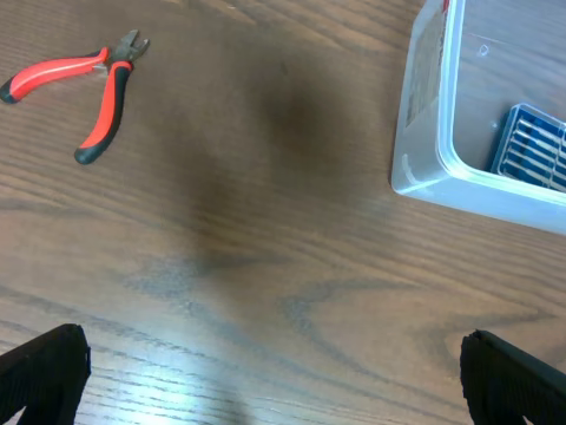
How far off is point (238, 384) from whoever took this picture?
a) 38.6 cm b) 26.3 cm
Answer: b
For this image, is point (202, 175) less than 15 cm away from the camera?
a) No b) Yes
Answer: a
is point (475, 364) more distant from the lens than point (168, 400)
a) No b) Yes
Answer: a
